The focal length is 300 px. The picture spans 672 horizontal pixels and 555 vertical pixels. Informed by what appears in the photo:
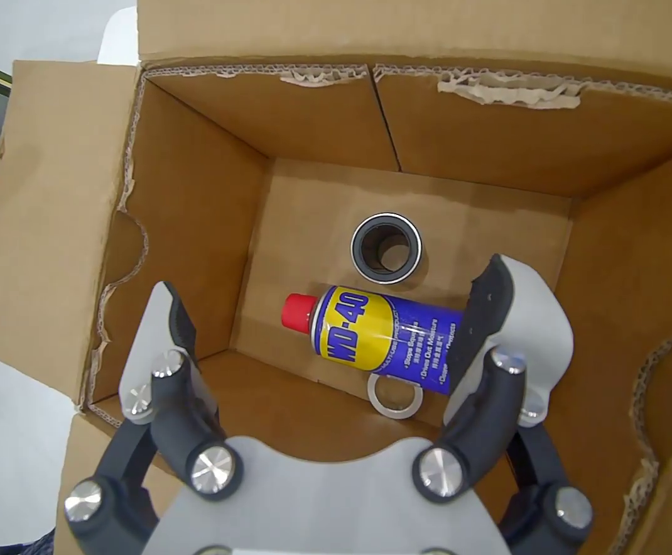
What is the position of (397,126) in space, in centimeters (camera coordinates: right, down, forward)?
(3.8, -9.4, 18.2)

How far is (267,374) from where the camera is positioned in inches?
11.99

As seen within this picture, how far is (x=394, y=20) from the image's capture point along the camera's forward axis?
11.7 cm

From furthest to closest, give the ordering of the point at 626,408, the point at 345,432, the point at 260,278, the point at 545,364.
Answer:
the point at 260,278
the point at 345,432
the point at 626,408
the point at 545,364

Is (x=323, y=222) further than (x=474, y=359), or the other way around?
(x=323, y=222)

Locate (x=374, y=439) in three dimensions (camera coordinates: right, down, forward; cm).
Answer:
(3.0, 13.0, 24.2)

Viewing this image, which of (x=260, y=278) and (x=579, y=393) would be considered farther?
(x=260, y=278)

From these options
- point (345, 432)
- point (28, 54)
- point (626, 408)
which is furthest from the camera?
point (28, 54)

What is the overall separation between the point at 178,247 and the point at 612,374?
294 millimetres

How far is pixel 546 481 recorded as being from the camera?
2.79 inches

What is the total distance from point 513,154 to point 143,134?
238 mm

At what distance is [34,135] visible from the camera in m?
0.190

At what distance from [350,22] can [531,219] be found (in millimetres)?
211

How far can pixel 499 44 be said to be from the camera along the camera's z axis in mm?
106

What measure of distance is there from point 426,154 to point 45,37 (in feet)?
8.054

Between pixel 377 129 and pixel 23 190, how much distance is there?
24.7 cm

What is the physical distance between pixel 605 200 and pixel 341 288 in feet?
0.662

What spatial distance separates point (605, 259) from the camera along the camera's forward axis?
17.7 centimetres

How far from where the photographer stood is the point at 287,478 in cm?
6.0

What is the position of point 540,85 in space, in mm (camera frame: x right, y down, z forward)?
(84, -79, 113)

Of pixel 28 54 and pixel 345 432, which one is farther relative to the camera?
pixel 28 54

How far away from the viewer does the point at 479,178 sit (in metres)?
0.244

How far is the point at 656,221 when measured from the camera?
5.33 inches
